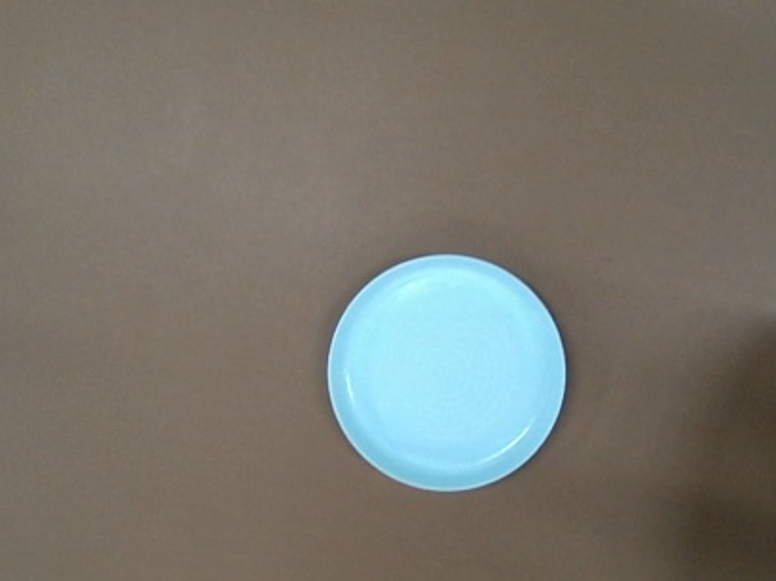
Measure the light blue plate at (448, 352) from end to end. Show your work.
Real size ≈ 18.8 cm
Opposite edges: (446, 255), (446, 490)
Size in pixels = 490 − 255 = 235 px
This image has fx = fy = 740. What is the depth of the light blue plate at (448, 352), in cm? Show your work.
Depth = focal length × real size ÷ size in pixels = 740 × 18.8 ÷ 235 = 59.2 cm
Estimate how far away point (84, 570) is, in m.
0.650
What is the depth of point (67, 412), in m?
0.633
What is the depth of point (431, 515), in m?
0.612
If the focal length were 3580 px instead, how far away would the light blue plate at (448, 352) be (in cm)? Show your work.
Depth = focal length × real size ÷ size in pixels = 3580 × 18.8 ÷ 235 = 286.4 cm
